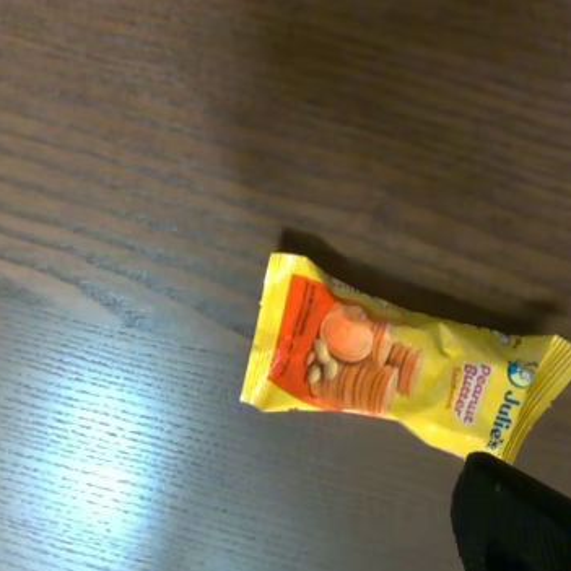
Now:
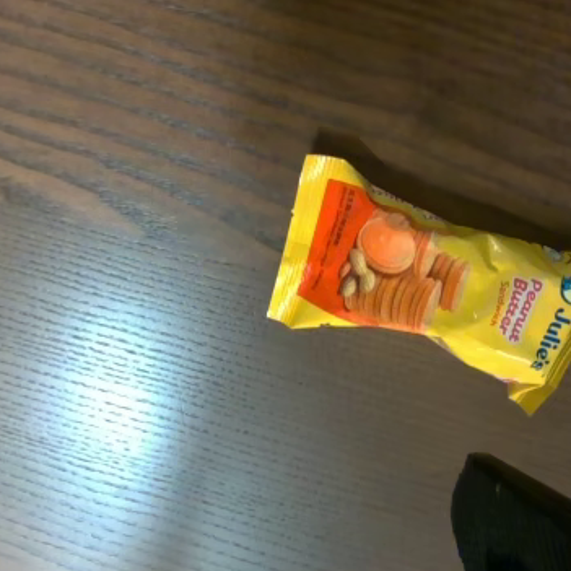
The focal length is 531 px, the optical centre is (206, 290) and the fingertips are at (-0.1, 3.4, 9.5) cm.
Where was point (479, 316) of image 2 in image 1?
[434, 400]
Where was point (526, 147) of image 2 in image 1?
[471, 241]
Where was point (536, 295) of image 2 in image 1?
[485, 379]
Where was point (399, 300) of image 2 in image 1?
[360, 386]
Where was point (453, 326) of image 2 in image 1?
[411, 409]
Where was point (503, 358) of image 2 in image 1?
[460, 438]
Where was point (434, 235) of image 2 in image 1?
[389, 326]
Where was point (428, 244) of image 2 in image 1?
[384, 335]
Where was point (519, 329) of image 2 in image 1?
[473, 411]
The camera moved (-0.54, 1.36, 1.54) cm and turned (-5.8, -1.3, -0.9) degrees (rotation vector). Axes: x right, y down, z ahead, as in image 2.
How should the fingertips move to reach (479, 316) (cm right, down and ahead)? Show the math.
In image 1: (434, 400)
Lens distortion: small
Without the rotation = (434, 400) rotated by (5.8, 1.3, 0.9) degrees = (443, 349)
Disparity in x = 443 − 479 = -36 px
Pixels from centre = 443 − 206 = 237 px
Depth = (focal length × move right − pixels from centre × move ahead) ÷ disparity = (531 × (-0.54) − 237 × 1.54) ÷ (-36) = (-286.74 − 364.98) ÷ (-36) = -651.72 ÷ (-36) = 18.1 cm
Right of the camera = (x − centre x) × depth ÷ focal length = (479 − 206) × 18.1 ÷ 531 = 9.3 cm
Down from the camera = (y − centre y) × depth ÷ focal length = (316 − 290) × 18.1 ÷ 531 = 0.9 cm
From the fingertips = (right, down, depth) − fingertips = (9.3, 0.9, 18.1) − (-0.1, 3.4, 9.5) = (9.4, -2.5, 8.6) cm
Is that point where the fingertips would close? no
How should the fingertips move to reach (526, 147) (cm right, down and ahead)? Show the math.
In image 1: (471, 241)
Lens distortion: small
Without the rotation = (471, 241) rotated by (5.8, 1.3, 0.9) degrees = (491, 190)
Disparity in y = 190 − 147 = 43 px
Pixels from centre = 190 − 290 = -100 px
Depth = (focal length × move down − pixels from centre × move ahead) ÷ disparity = (531 × 1.36 − (-100) × 1.54) ÷ 43 = (722.16 − (-154)) ÷ 43 = 876.16 ÷ 43 = 20.4 cm
Right of the camera ≈ 12.5 cm
Down from the camera ≈ -5.6 cm
From the fingertips = (right, down, depth) − fingertips = (12.5, -5.6, 20.4) − (-0.1, 3.4, 9.5) = (12.6, -9.0, 10.9) cm
Is that point where the fingertips would close? no
